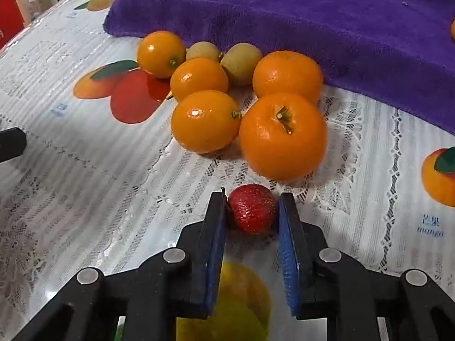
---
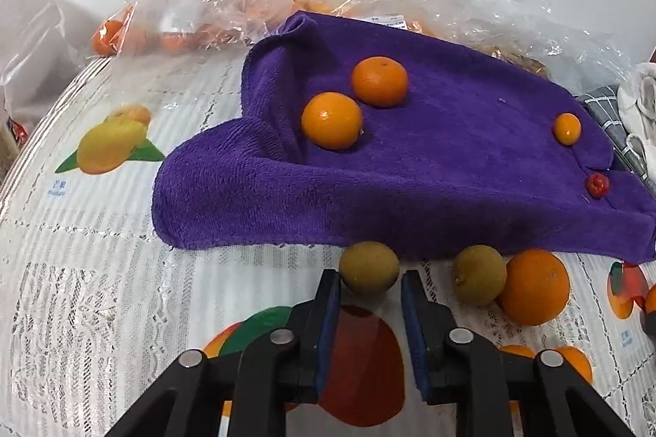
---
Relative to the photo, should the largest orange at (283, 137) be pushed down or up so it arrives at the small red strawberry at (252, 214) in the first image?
Down
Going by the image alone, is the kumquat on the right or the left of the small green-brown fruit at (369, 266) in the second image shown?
Right
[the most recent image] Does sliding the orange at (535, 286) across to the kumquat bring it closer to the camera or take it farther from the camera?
Farther
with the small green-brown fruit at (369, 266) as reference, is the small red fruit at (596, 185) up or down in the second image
Up
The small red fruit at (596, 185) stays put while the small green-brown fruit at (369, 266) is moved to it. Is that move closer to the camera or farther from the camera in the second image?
Farther
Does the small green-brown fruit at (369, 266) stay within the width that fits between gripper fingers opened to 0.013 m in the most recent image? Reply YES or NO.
NO
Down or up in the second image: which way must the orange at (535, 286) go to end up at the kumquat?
Up
